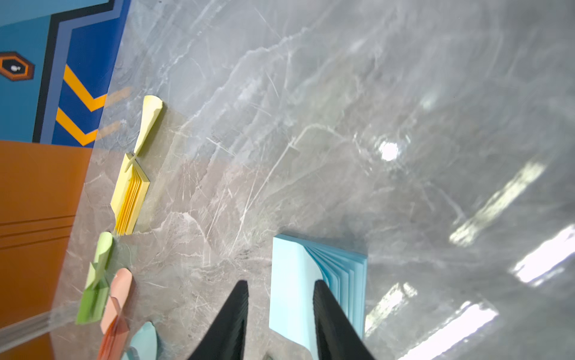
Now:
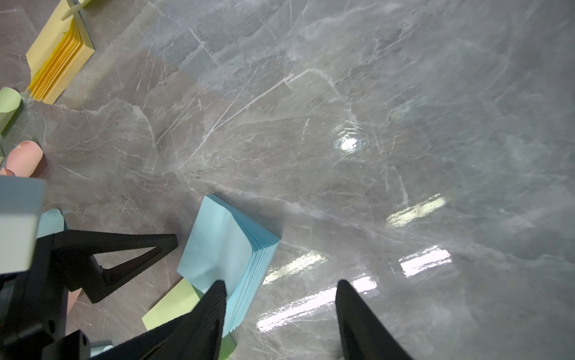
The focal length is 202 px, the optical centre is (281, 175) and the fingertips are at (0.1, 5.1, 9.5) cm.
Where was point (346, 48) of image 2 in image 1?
[332, 95]
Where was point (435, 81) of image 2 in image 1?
[431, 84]
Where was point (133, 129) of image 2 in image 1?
[187, 233]
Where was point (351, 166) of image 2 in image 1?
[382, 197]
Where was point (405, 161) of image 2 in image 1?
[438, 172]
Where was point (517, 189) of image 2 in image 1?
out of view
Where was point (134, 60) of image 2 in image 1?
[176, 178]
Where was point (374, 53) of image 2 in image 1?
[359, 88]
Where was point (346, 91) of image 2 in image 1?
[347, 131]
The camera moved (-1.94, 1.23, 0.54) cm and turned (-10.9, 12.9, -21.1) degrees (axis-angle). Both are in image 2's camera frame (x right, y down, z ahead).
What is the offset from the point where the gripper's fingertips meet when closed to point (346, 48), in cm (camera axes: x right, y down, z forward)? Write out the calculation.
Same point in image 1: (332, 95)
Lens distortion: small, but non-square pixels can throw off triangulation
Estimated depth ~ 15.3 cm
Right of the camera ~ 5.0 cm
Down from the camera ~ -9.0 cm
From the fingertips = (right, down, depth) - fingertips = (5.0, -9.0, 15.3) - (0.1, 5.1, 9.5) = (4.9, -14.1, 5.8) cm
If I closed now, would that point be between the fingertips? no
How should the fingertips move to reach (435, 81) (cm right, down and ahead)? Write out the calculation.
Same point in image 1: (431, 84)
Lens distortion: small, but non-square pixels can throw off triangulation
Estimated depth ~ 13.6 cm
Right of the camera ~ 10.4 cm
Down from the camera ~ -5.9 cm
From the fingertips = (right, down, depth) - fingertips = (10.4, -5.9, 13.6) - (0.1, 5.1, 9.5) = (10.3, -11.0, 4.1) cm
If I closed now, would that point be between the fingertips? no
